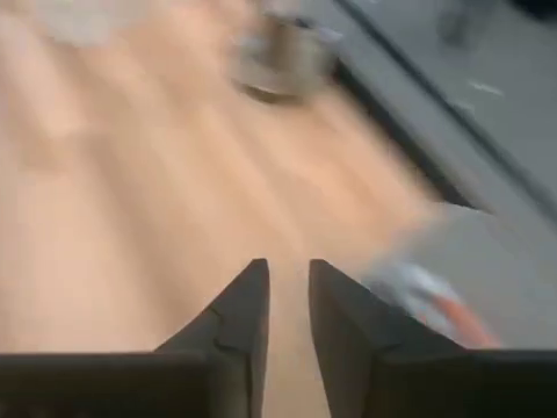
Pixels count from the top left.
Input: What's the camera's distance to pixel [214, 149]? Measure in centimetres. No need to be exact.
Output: 36 centimetres
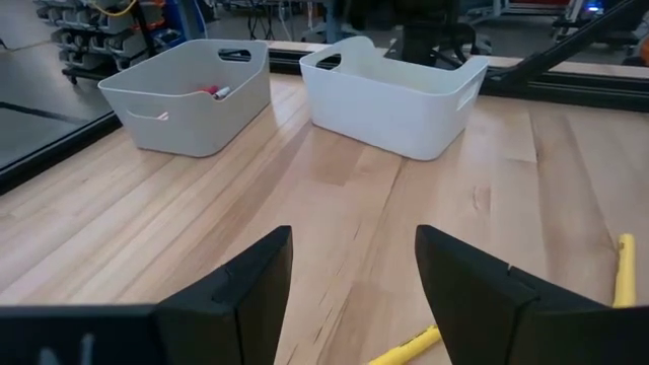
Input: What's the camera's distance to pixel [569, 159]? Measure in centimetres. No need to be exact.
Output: 36 centimetres
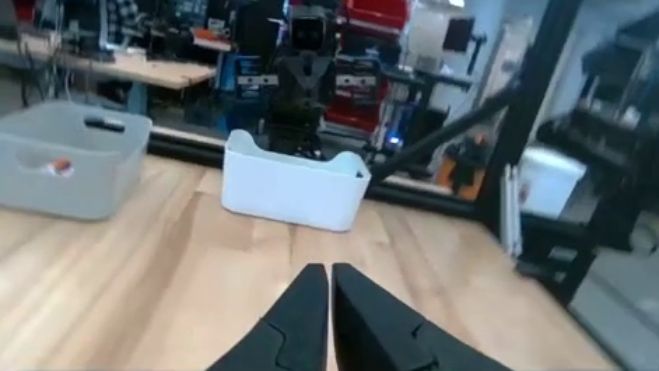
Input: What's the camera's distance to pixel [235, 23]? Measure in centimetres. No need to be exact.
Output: 368 centimetres
